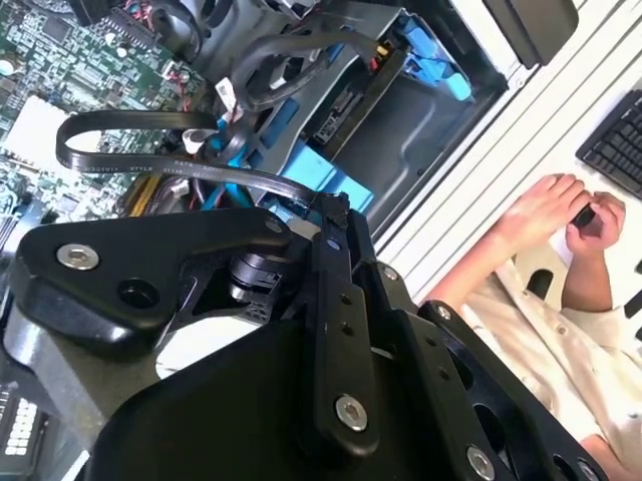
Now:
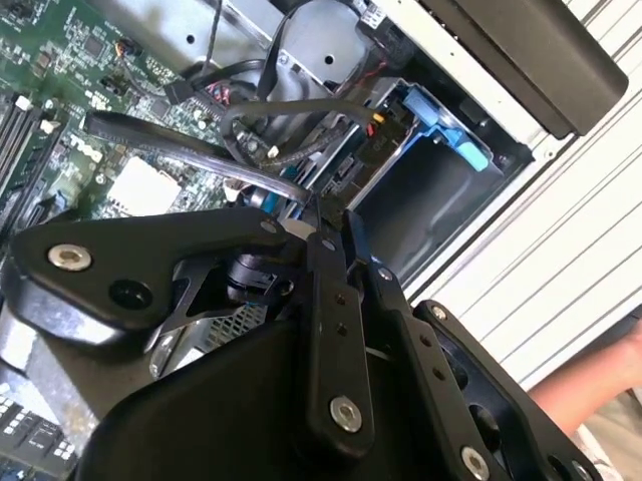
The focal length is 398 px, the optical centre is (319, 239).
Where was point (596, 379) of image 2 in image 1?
[474, 263]
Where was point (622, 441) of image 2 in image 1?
[487, 306]
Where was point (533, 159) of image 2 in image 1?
[507, 88]
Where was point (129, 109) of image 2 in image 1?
[10, 30]
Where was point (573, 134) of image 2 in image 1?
[538, 64]
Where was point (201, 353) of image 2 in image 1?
hidden
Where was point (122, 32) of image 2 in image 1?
out of view
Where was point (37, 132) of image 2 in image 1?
out of view
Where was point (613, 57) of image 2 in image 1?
out of view
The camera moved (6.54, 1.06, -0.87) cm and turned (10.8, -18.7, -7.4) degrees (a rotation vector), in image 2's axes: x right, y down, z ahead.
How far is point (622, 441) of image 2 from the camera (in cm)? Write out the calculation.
In image 1: (487, 306)
Lens distortion: small
Without the rotation = (487, 306) rotated by (-10.8, 18.7, 7.4) degrees = (671, 452)
Shift in x = 671 - 622 = 49 px
Pixels from centre = 671 - 319 = 352 px
Depth = (focal length * move right - pixels from centre * move ahead) / shift = (398 * 6.54 - 352 * (-0.87)) / 49 = (2602.92 - (-306.24)) / 49 = 2909.16 / 49 = 59.4 cm
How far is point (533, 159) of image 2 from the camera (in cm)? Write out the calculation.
In image 1: (507, 88)
Lens distortion: small
Without the rotation = (507, 88) rotated by (-10.8, 18.7, 7.4) degrees = (704, 182)
Shift in x = 704 - 533 = 171 px
Pixels from centre = 704 - 319 = 385 px
Depth = (focal length * move right - pixels from centre * move ahead) / shift = (398 * 6.54 - 385 * (-0.87)) / 171 = (2602.92 - (-334.95)) / 171 = 2937.87 / 171 = 17.2 cm
